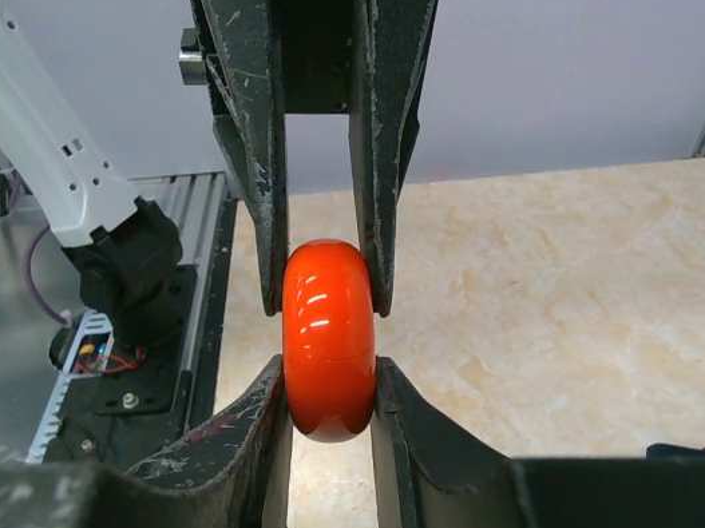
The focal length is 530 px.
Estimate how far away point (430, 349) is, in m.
0.514
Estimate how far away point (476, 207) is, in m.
0.675
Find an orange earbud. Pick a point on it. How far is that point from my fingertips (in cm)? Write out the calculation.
Where the fingertips would meet: pixel (338, 367), depth ≈ 14.9 cm
Orange earbud: pixel (329, 324), depth ≈ 11.5 cm
Ahead = object depth - fingertip depth = 11.5 - 14.9 = -3.4 cm
Right of the fingertips ≈ -0.1 cm
Down from the fingertips ≈ -1.4 cm
Straight-line distance = √(ahead² + right² + down²) = √((-3.4)² + (-0.1)² + (-1.4)²) = 3.7 cm
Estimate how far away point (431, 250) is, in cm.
62.1
